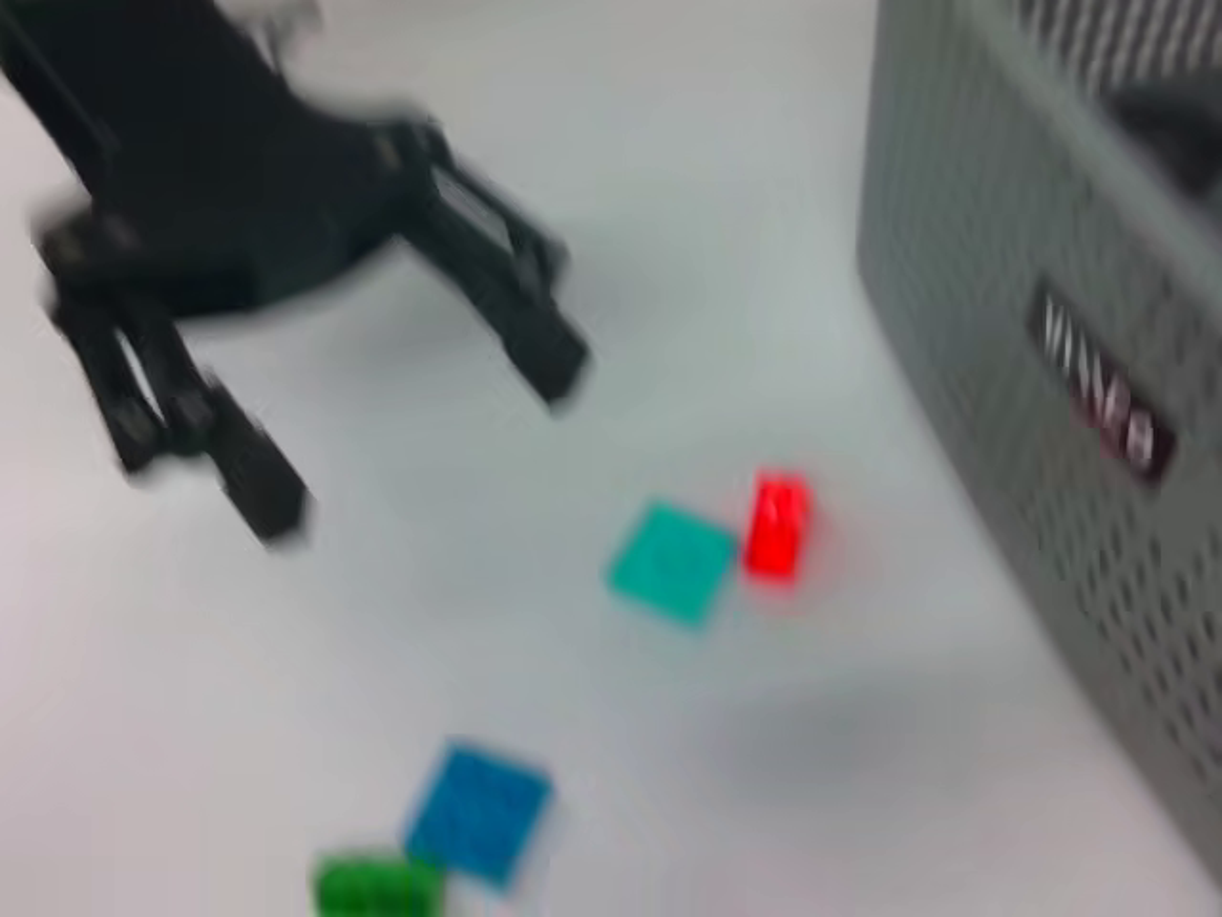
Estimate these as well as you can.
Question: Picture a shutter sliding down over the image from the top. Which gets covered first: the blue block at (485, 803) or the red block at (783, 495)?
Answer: the red block

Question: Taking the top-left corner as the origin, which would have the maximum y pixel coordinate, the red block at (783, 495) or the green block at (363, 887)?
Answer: the green block

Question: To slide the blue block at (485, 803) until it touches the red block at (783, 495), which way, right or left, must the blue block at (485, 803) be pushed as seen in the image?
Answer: right

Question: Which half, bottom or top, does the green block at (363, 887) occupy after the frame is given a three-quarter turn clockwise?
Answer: bottom

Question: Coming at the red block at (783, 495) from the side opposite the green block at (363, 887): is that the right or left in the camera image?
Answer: right

